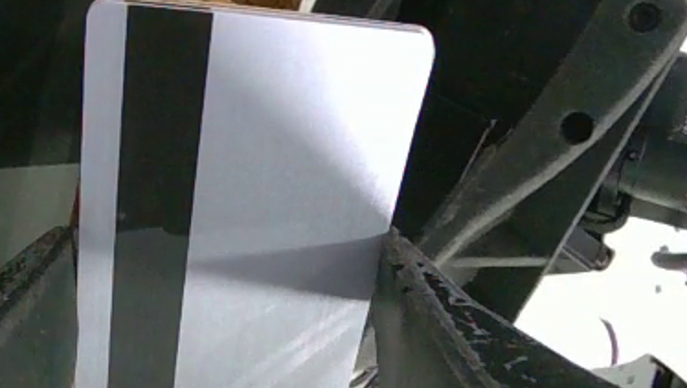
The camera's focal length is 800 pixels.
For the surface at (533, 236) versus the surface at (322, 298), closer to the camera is the surface at (322, 298).
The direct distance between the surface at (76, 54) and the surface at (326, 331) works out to 9.8 centimeters.
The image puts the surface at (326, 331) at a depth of 15.5 centimeters.
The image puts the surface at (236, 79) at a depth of 12.5 centimeters.
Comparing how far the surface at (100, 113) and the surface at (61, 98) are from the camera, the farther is the surface at (61, 98).
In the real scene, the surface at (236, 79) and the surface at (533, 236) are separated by 12.0 centimeters, point to point.
